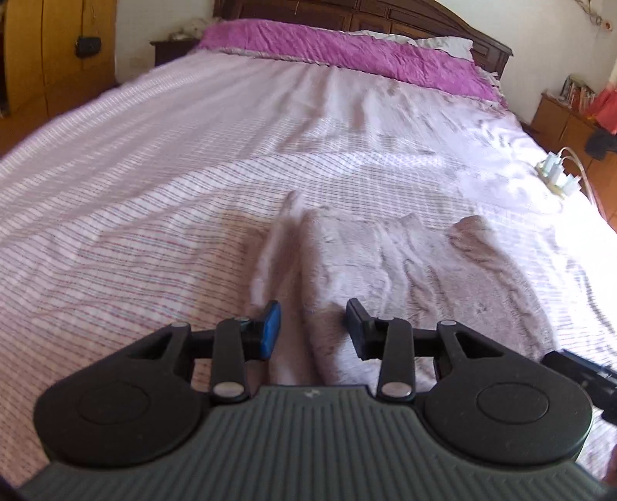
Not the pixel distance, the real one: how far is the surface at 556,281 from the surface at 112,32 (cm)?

The real-world distance between the surface at 556,281 and the surface at 112,32 is approximately 281.5 cm.

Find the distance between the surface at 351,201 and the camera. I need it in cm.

The estimated depth of the surface at 351,201 from the camera is 32.6 cm.

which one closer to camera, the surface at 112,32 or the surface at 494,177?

When the surface at 112,32 and the surface at 494,177 are compared by distance to the camera, the closer is the surface at 494,177.

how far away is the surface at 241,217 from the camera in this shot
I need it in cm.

Seen from the camera, the surface at 241,217 lies at a depth of 26.8 cm.

